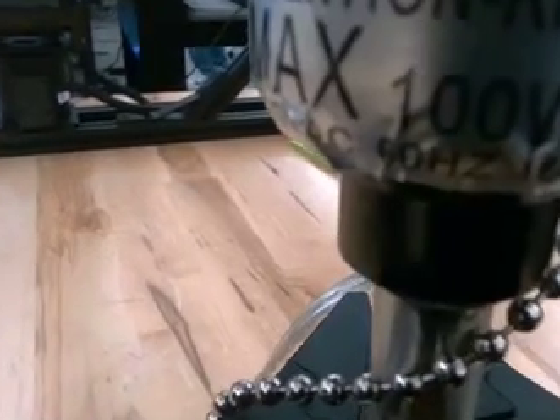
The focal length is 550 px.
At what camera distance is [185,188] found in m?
0.389

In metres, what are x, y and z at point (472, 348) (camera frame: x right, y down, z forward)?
(0.021, 0.015, 0.058)

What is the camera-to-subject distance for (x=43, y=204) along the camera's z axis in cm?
35.5

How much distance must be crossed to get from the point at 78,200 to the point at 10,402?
0.551 ft

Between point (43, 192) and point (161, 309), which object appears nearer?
point (161, 309)

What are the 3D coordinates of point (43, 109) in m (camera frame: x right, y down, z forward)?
(-0.190, -0.081, 0.463)

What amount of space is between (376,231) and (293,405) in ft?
0.071

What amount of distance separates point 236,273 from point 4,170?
0.201m

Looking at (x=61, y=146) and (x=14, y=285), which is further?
(x=61, y=146)

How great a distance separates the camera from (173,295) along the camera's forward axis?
28.1 cm

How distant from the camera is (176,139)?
477mm

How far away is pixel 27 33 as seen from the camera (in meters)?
0.456

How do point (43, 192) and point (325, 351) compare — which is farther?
point (43, 192)

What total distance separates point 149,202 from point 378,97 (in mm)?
327

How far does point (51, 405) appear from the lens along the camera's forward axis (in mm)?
216

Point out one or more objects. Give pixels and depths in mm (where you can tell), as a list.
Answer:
- bead chain [533, 310]
- socket [499, 31]: 48 mm

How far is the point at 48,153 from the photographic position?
1.450 feet

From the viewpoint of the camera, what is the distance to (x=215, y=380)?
0.233 m
